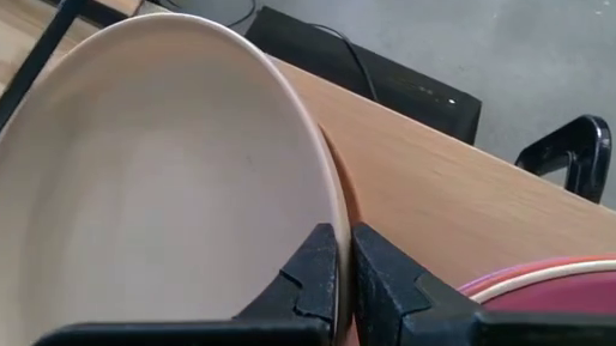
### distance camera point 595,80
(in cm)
Estimated at 112.6 centimeters.

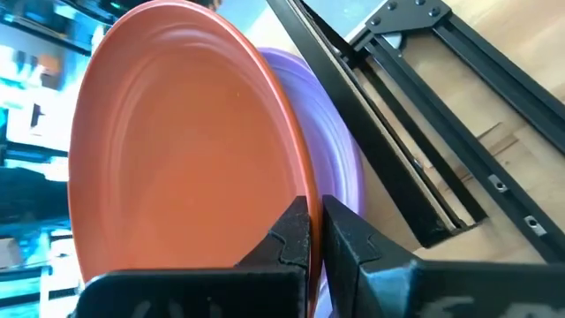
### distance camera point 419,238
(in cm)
Estimated at 10.1 centimeters.

